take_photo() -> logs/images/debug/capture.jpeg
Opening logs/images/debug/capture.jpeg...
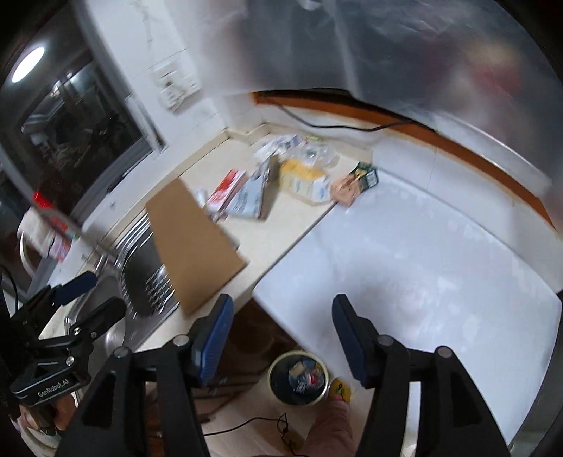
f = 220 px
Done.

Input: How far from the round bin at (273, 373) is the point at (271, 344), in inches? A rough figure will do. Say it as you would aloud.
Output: Six inches.
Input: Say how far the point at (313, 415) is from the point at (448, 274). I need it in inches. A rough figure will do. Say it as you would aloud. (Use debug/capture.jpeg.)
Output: Thirty-five inches.
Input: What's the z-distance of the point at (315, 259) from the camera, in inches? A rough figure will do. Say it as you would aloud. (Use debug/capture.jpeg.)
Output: Fifteen inches.
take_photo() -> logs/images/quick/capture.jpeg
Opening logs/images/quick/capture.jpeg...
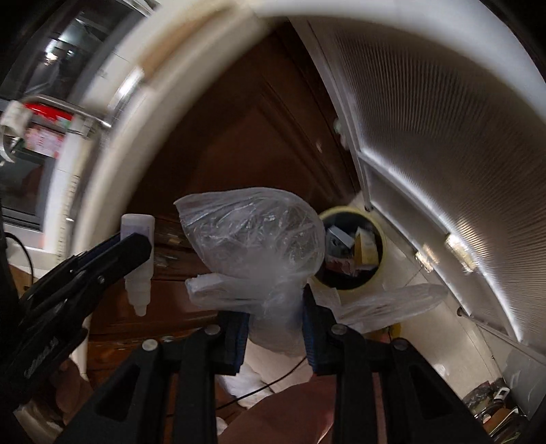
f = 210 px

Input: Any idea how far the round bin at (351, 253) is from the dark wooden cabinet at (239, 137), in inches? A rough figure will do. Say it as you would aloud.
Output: Nineteen inches.
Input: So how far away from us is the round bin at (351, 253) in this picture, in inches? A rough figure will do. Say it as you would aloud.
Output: Twenty-four inches.
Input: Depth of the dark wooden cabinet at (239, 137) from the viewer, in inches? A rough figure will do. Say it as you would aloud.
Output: Eleven inches.
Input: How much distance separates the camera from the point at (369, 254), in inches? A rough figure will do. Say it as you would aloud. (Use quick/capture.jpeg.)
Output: Twenty-two inches.
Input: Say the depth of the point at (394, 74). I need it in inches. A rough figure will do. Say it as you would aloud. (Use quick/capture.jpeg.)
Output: Five inches.
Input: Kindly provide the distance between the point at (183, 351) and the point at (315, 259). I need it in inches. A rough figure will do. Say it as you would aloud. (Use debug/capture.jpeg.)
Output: Thirteen inches.
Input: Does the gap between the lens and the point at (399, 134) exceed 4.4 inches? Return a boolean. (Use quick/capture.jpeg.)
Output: True
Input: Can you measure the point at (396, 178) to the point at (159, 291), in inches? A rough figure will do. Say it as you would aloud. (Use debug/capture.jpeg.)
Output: Twenty-four inches.
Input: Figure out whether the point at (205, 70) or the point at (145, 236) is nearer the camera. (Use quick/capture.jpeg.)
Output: The point at (145, 236).
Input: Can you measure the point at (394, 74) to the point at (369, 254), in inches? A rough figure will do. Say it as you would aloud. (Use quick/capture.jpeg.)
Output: Twenty inches.
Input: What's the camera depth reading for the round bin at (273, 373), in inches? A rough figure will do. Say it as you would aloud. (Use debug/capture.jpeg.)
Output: Thirty inches.
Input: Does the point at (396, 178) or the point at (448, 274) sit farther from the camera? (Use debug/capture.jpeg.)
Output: The point at (396, 178).
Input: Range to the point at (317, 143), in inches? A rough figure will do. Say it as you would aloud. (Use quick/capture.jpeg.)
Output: Sixteen inches.
